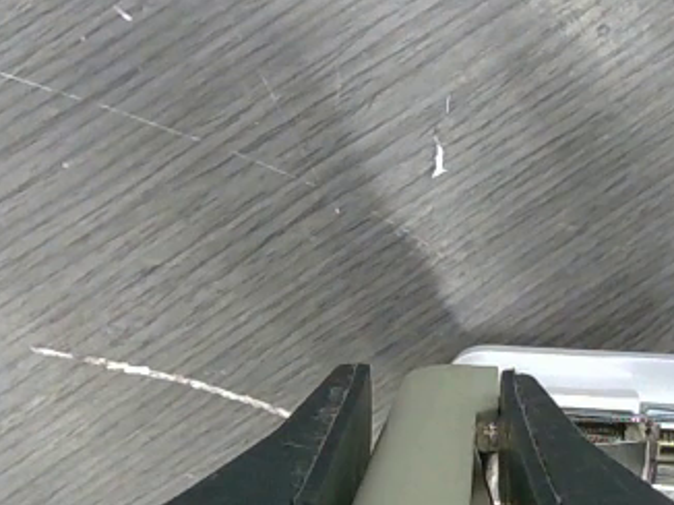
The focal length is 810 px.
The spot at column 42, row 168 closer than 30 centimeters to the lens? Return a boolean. True
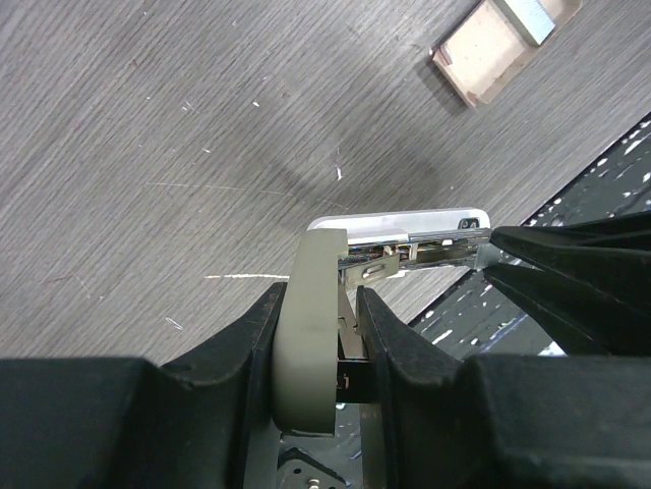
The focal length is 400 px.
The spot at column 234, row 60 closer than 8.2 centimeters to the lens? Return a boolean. False
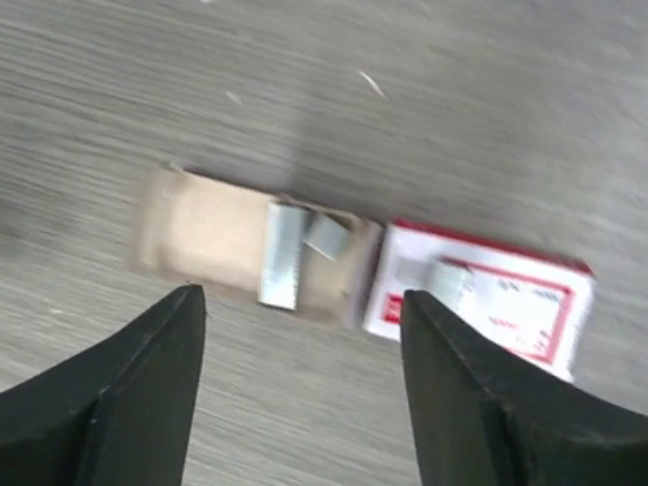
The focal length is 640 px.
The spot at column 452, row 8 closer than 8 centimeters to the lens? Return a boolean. False
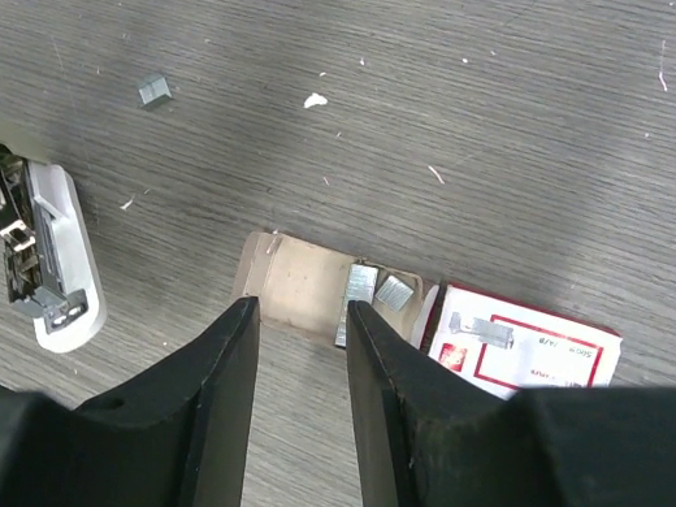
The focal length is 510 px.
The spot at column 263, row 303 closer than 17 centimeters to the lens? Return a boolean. False
